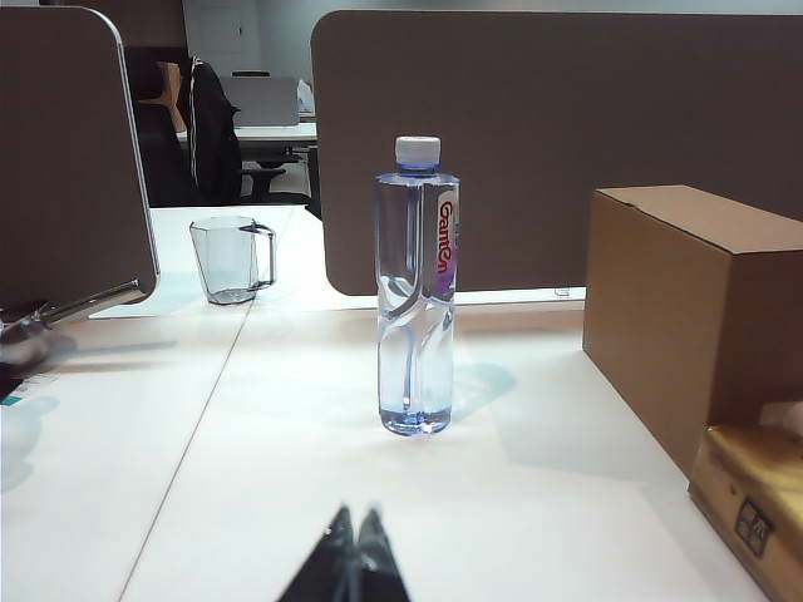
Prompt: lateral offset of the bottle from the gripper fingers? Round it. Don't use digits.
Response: Right: one centimetre.

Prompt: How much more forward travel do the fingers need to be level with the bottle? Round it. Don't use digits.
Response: Thirty-one centimetres.

